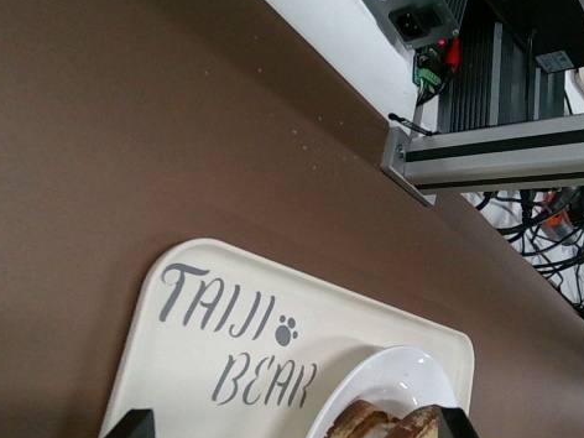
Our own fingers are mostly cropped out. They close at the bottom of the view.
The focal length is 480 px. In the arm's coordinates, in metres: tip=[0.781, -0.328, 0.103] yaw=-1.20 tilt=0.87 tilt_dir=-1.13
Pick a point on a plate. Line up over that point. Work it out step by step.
Plate: pixel (400, 379)
Going straight down, the gripper lands at: (140, 362)
Error right in the picture ~ 0.215 m
Error up in the picture ~ -0.063 m
Picture right, in the arm's axes = (cos(yaw), sin(yaw)) = (cos(-1.20), sin(-1.20)) = (0.362, -0.932)
Picture up, in the arm's axes = (-sin(yaw), cos(yaw)) = (0.932, 0.362)
Move = error right * picture right + error up * picture up = 0.215 * (0.362, -0.932) + (-0.063) * (0.932, 0.362) = (0.019, -0.223) m
Goal = tip + move = (0.781, -0.328) + (0.019, -0.223) = (0.800, -0.551) m
Distance to move = sqrt(0.019**2 + (-0.223)**2) = 0.224 m
Lined up before the move (within 0.02 m)? 0.224 >= 0.02, so no
